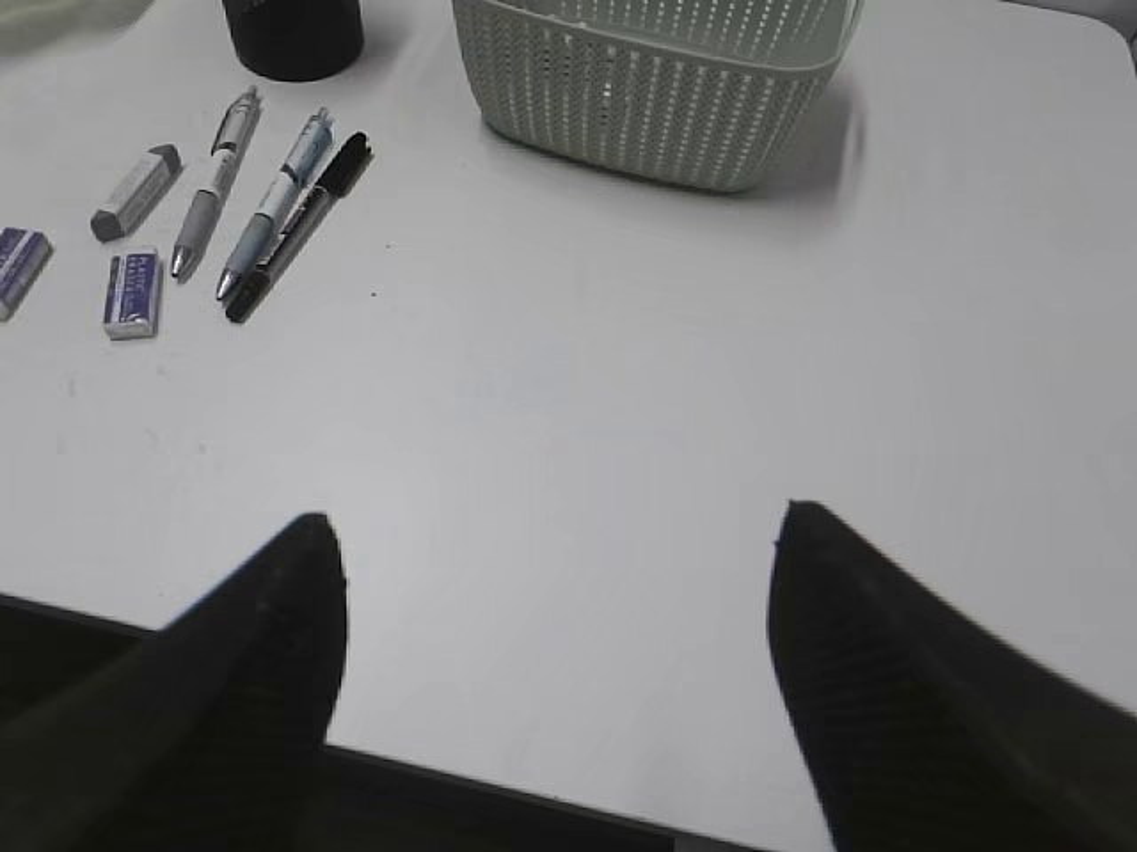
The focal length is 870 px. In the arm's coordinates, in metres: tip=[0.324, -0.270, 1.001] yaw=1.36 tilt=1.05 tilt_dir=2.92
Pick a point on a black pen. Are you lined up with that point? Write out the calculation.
Black pen: at (352, 158)
Going straight down, the gripper lands at: (543, 843)
Offset right in the image ~ -0.104 m
Offset up in the image ~ 0.336 m
Image right, in the arm's axes = (cos(yaw), sin(yaw)) = (cos(1.36), sin(1.36)) = (0.209, 0.978)
Image up, in the arm's axes = (-sin(yaw), cos(yaw)) = (-0.978, 0.209)
Move = offset right * image right + offset up * image up = -0.104 * (0.209, 0.978) + 0.336 * (-0.978, 0.209) = (-0.350, -0.031) m
New position = tip + move = (0.324, -0.270) + (-0.350, -0.031) = (-0.026, -0.301) m
Distance to move = sqrt((-0.350)**2 + (-0.031)**2) = 0.351 m
Lined up (within 0.02 m)? 0.351 >= 0.02, so no
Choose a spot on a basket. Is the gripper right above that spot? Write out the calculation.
Basket: at (688, 93)
Going straight down, the gripper lands at: (543, 843)
Offset right in the image ~ 0.070 m
Offset up in the image ~ 0.317 m
Image right, in the arm's axes = (cos(yaw), sin(yaw)) = (cos(1.36), sin(1.36)) = (0.209, 0.978)
Image up, in the arm's axes = (-sin(yaw), cos(yaw)) = (-0.978, 0.209)
Move = offset right * image right + offset up * image up = 0.070 * (0.209, 0.978) + 0.317 * (-0.978, 0.209) = (-0.295, 0.135) m
New position = tip + move = (0.324, -0.270) + (-0.295, 0.135) = (0.029, -0.135) m
Distance to move = sqrt((-0.295)**2 + 0.135**2) = 0.324 m
Lined up (within 0.02 m)? 0.324 >= 0.02, so no
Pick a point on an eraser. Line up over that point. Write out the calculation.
Eraser: at (135, 270)
Going straight down, the gripper lands at: (543, 843)
Offset right in the image ~ -0.194 m
Offset up in the image ~ 0.246 m
Image right, in the arm's axes = (cos(yaw), sin(yaw)) = (cos(1.36), sin(1.36)) = (0.209, 0.978)
Image up, in the arm's axes = (-sin(yaw), cos(yaw)) = (-0.978, 0.209)
Move = offset right * image right + offset up * image up = -0.194 * (0.209, 0.978) + 0.246 * (-0.978, 0.209) = (-0.281, -0.138) m
New position = tip + move = (0.324, -0.270) + (-0.281, -0.138) = (0.043, -0.408) m
Distance to move = sqrt((-0.281)**2 + (-0.138)**2) = 0.313 m
Already lined up (within 0.02 m)? 0.313 >= 0.02, so no
